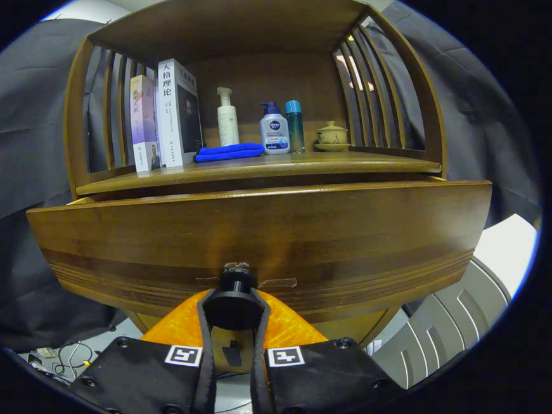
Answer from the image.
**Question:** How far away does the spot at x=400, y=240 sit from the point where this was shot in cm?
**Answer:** 14.8 centimetres.

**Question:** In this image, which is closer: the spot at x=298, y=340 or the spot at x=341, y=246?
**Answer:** The spot at x=298, y=340.

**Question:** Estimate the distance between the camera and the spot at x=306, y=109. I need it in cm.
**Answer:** 44.7 centimetres.

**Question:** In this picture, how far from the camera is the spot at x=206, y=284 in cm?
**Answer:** 15.0 centimetres.

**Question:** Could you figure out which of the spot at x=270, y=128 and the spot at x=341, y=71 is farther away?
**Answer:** The spot at x=341, y=71.

